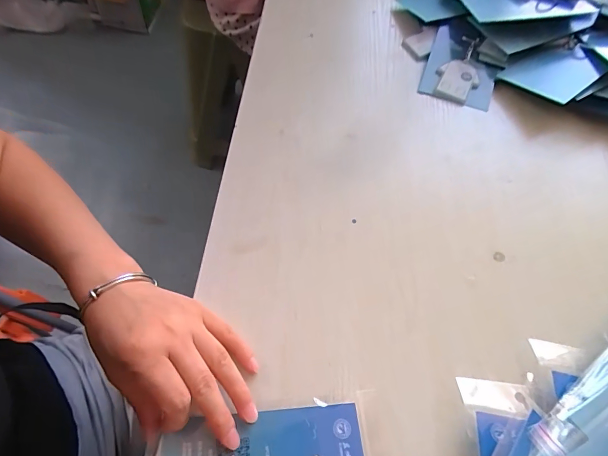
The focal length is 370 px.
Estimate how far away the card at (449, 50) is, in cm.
44.7
